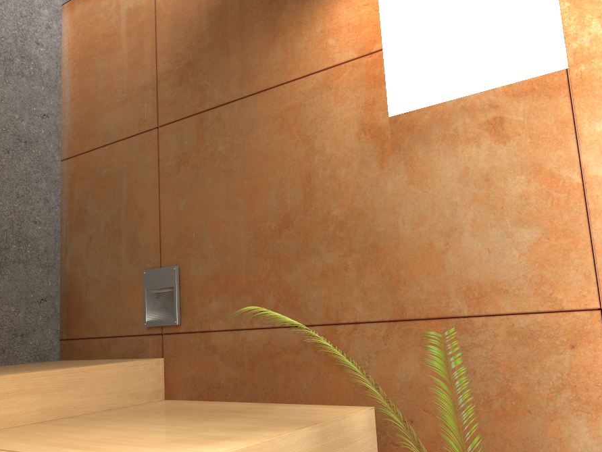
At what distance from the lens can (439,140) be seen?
2.01m

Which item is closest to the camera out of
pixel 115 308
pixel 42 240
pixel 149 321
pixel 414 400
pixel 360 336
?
pixel 414 400

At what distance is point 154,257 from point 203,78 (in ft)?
2.78

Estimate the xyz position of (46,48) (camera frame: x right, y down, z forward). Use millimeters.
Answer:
(-1418, -986, 3326)

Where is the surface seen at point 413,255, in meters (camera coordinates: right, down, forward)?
(0.38, 0.10, 2.02)

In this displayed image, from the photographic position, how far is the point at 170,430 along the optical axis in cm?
183

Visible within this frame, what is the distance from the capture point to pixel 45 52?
10.9 ft

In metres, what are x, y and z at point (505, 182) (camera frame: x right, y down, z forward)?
(0.64, -0.14, 1.87)

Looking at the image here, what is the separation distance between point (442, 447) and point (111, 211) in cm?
193

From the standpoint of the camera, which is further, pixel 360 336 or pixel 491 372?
pixel 360 336

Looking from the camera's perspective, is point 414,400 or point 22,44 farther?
point 22,44

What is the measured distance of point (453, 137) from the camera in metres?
1.98

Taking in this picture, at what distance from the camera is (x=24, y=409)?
2135 millimetres

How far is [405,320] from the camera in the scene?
2017mm

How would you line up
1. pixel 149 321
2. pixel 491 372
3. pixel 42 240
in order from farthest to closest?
pixel 42 240
pixel 149 321
pixel 491 372

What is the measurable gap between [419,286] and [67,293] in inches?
78.5

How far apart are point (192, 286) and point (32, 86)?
5.04 feet

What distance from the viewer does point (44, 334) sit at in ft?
10.1

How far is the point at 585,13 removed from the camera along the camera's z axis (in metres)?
1.77

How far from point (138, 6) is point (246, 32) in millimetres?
801

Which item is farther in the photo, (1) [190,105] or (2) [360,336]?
(1) [190,105]

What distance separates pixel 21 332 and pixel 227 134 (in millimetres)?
1474

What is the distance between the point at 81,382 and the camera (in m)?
2.33
